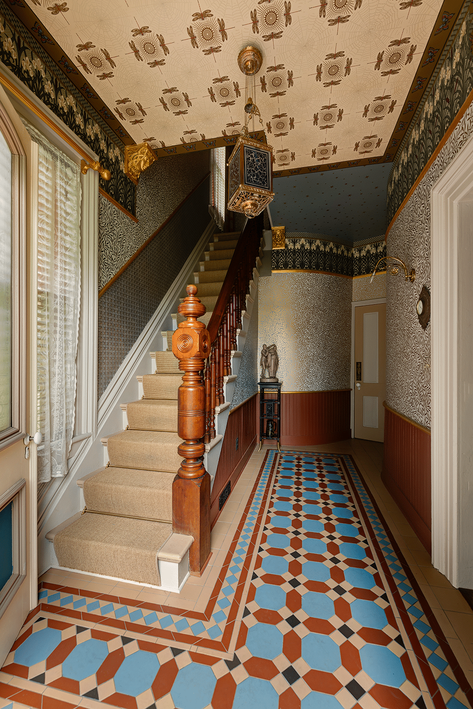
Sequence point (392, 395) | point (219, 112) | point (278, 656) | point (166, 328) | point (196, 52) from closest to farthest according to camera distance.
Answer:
point (278, 656) → point (196, 52) → point (219, 112) → point (392, 395) → point (166, 328)

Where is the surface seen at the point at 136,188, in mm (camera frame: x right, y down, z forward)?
(-984, -1644, 3062)

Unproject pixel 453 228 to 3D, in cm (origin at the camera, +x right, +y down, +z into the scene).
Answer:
(133, -78, 190)

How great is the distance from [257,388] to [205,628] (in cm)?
354

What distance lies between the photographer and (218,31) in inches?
68.4

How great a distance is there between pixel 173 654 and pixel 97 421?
1584mm

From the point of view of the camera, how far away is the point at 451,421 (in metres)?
1.90

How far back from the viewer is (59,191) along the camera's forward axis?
1.99m

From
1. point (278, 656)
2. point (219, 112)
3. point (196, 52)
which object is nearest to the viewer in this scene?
point (278, 656)

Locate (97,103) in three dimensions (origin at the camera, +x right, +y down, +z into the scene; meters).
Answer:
(-1.03, -1.86, 2.29)

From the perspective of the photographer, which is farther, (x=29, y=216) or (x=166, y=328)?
(x=166, y=328)

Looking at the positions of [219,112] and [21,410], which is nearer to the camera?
[21,410]

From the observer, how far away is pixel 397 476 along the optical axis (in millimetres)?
2945

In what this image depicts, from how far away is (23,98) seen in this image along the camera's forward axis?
5.70 feet

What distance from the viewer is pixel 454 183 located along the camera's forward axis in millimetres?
1773

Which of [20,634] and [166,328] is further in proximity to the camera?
[166,328]

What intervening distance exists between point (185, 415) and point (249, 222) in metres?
2.98

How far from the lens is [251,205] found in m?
2.14

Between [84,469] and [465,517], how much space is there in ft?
8.32

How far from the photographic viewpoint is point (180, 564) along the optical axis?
5.92ft

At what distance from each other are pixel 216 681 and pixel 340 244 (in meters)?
5.51

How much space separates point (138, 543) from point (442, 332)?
7.54 ft

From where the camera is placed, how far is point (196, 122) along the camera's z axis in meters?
2.46
